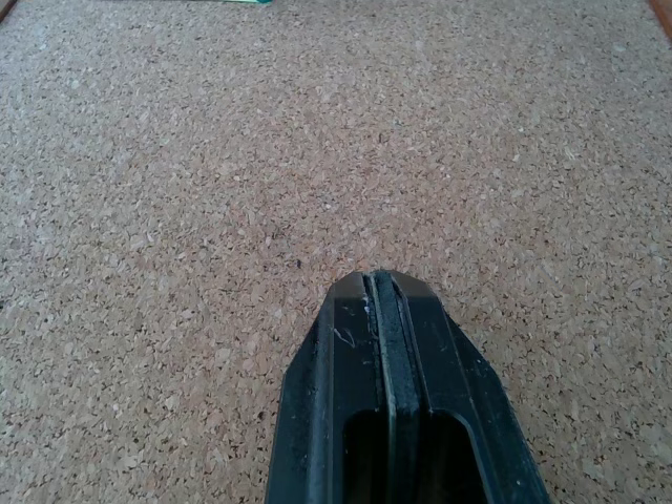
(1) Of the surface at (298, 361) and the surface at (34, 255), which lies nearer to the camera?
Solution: The surface at (298, 361)
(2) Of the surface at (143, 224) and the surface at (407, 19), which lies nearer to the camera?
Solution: The surface at (143, 224)
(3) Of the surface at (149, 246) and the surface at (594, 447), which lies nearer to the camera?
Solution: The surface at (594, 447)
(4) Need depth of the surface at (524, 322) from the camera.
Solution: Roughly 10.4 cm
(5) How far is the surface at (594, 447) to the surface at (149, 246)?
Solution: Roughly 12.2 cm
